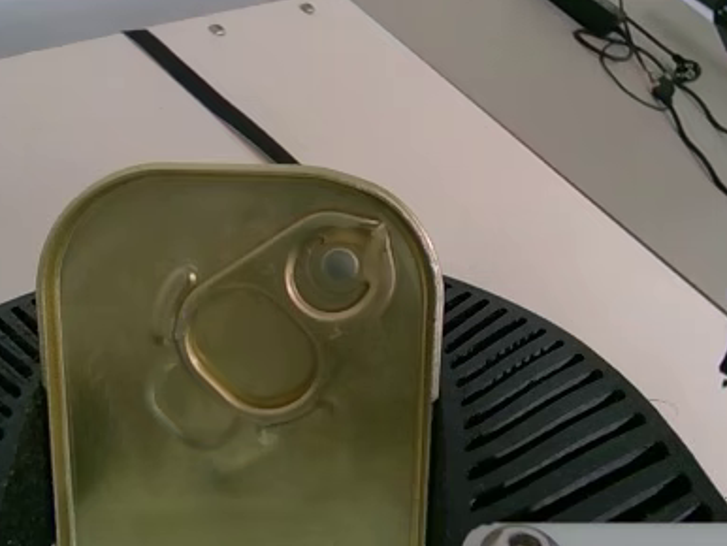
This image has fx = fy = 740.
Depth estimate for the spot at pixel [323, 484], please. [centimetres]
10.8cm.
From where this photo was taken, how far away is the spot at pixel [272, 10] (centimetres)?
66.6cm.
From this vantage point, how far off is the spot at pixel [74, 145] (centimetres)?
43.6cm.
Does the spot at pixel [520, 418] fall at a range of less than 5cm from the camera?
No.
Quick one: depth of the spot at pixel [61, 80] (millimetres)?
468mm.
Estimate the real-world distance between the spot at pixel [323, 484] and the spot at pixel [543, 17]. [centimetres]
105.8cm.
